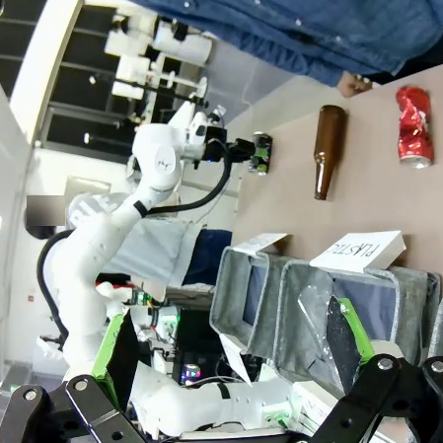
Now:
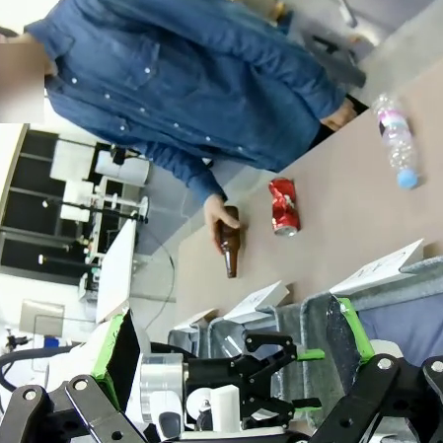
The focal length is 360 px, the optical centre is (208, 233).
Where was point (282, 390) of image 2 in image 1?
hidden
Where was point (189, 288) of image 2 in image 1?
[254, 196]
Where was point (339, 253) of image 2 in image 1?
out of view
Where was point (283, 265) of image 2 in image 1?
[397, 204]
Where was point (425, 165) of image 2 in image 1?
out of view
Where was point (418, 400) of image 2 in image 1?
on the gripper
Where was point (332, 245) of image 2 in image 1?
out of view
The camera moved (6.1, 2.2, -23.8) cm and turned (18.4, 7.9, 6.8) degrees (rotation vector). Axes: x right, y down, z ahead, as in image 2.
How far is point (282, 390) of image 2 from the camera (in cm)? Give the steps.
Same point in image 1: hidden, so can't triangulate
Estimated depth ≈ 55.1 cm
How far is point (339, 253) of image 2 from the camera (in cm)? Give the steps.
Same point in image 1: out of view, so can't triangulate
Estimated depth ≈ 63.2 cm
